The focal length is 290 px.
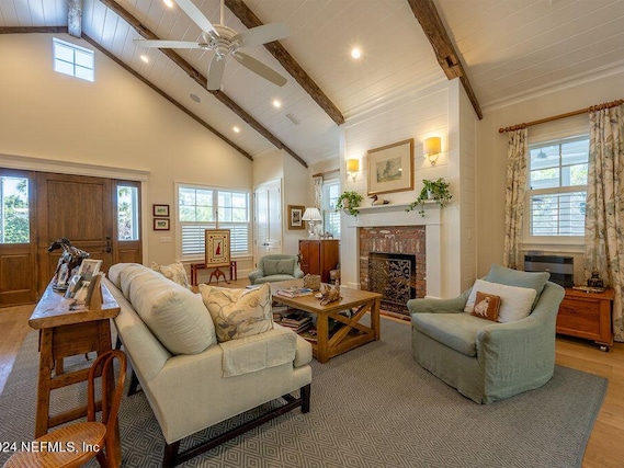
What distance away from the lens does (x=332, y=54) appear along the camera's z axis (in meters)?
4.06

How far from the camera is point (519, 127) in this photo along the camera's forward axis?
12.0 feet

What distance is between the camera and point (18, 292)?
16.5 ft

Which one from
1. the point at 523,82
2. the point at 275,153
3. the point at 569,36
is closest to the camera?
the point at 569,36

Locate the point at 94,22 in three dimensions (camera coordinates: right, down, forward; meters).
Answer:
(-3.63, -3.56, 5.08)

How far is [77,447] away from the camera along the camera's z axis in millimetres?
1208

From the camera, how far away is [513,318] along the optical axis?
93.5 inches

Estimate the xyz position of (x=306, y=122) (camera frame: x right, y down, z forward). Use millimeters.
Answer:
(-87, -2158, 5643)

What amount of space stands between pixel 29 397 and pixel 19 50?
566 cm

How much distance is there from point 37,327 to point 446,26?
4354mm

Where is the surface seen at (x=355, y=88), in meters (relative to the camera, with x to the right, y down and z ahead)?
(0.69, -2.26, 4.50)

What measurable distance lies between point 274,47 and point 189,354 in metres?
4.18

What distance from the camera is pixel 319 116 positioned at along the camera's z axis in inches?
212

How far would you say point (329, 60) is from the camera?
4.19 metres

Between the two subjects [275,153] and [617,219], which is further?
[275,153]

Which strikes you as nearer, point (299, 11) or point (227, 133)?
point (299, 11)

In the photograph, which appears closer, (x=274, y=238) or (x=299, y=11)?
(x=299, y=11)

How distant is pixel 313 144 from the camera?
626 centimetres

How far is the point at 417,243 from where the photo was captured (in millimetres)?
4171

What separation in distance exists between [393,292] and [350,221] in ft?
4.53

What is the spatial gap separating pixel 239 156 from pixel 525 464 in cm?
744

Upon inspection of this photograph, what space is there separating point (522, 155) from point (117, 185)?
6.87 m

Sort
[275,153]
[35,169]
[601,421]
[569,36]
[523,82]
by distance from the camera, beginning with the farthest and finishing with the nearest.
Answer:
[275,153], [35,169], [523,82], [569,36], [601,421]
